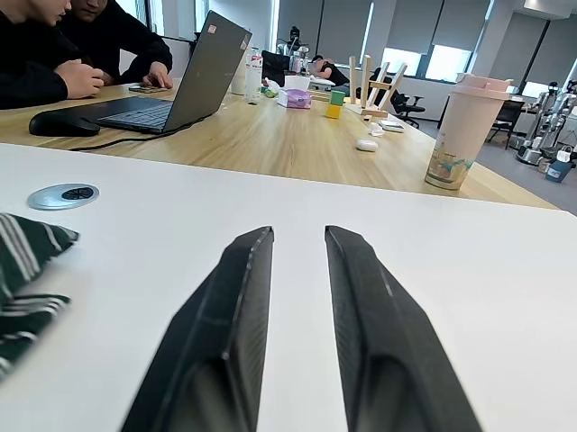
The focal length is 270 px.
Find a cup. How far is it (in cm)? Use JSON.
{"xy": [464, 130], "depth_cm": 42.6}
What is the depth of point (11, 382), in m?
0.137
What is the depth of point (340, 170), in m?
0.530
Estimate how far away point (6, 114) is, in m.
0.545
